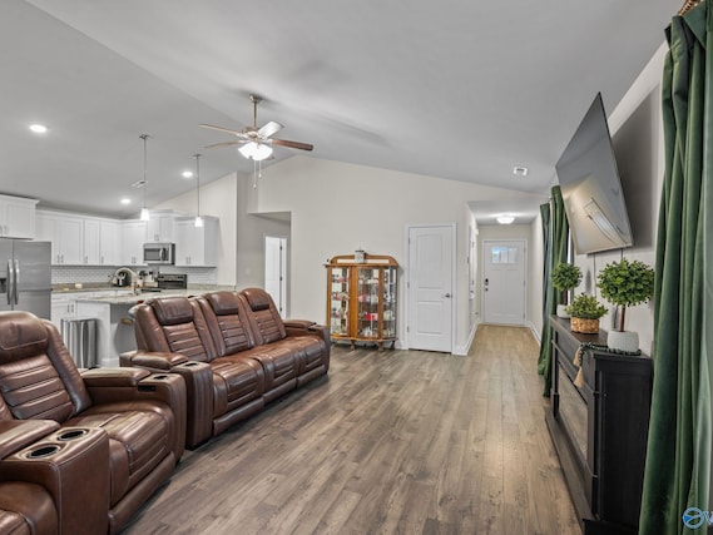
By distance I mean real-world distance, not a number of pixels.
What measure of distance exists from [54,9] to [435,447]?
4399 mm

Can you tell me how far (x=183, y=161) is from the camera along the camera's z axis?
6174 millimetres

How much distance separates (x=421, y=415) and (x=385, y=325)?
106 inches

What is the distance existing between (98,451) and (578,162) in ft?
10.3

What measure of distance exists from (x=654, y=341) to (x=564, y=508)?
1137 millimetres

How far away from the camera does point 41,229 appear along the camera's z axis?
20.8ft

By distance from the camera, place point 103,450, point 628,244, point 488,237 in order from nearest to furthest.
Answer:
1. point 103,450
2. point 628,244
3. point 488,237

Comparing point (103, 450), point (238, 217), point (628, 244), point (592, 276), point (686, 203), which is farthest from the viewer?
point (238, 217)

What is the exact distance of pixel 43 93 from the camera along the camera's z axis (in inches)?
158

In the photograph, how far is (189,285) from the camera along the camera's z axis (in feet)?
24.3

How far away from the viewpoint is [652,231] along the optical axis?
6.71ft

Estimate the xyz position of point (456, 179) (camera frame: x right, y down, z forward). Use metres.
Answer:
(1.51, -1.32, 5.78)

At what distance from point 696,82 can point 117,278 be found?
865 cm

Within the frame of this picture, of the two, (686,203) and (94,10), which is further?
(94,10)

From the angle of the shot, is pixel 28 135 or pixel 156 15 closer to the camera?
pixel 156 15

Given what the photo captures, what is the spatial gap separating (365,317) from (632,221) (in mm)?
4239

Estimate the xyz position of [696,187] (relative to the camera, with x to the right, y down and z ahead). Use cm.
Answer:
(123, -29, 138)

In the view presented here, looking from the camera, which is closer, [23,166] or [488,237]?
[23,166]

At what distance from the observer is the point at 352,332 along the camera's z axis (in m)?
6.18

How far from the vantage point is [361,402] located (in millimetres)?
3777

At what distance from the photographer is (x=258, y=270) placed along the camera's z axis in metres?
7.71

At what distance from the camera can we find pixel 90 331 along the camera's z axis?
4.64m

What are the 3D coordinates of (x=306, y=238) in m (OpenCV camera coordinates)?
(-0.89, -0.51, 6.84)
